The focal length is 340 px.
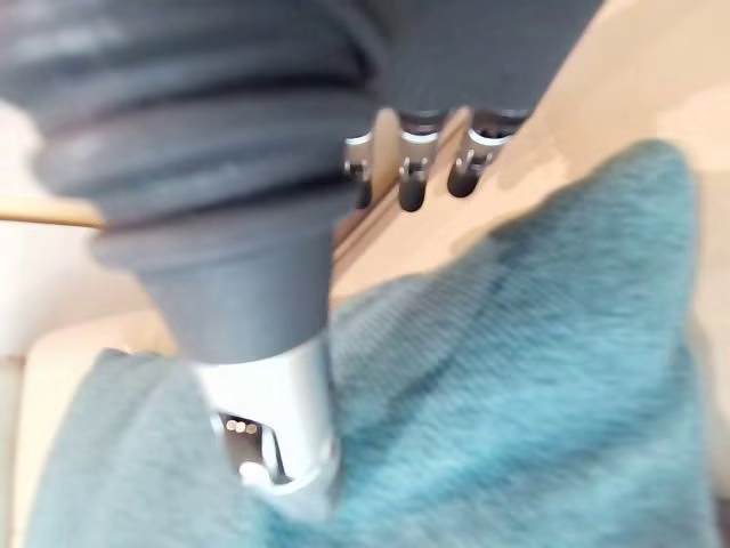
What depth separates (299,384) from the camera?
0.218ft

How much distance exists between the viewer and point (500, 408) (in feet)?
0.317

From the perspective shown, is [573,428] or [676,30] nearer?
[573,428]

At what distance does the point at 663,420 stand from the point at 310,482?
4.14 inches

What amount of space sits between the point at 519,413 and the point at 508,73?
3.35 inches

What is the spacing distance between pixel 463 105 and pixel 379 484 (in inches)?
4.01

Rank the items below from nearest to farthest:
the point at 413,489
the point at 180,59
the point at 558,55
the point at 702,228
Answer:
the point at 180,59 < the point at 558,55 < the point at 413,489 < the point at 702,228

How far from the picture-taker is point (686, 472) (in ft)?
0.321

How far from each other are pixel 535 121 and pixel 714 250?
0.104 meters

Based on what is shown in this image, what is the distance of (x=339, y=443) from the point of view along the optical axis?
0.090 meters

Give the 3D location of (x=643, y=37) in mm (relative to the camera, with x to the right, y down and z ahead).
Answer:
(135, -118, 156)

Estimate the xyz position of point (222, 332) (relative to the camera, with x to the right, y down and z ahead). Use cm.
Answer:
(-2.2, 0.8, 5.7)

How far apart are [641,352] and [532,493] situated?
53 mm

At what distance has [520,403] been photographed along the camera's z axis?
3.81 inches

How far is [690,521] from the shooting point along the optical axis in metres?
0.095

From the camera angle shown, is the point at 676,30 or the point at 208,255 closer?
the point at 208,255

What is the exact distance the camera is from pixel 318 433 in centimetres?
7.7

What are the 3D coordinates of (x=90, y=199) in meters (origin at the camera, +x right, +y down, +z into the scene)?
(-0.037, -0.012, 0.048)

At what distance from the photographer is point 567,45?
64mm

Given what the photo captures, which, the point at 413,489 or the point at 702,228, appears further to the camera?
the point at 702,228

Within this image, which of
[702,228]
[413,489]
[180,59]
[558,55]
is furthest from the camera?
[702,228]

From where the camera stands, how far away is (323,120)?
0.160ft
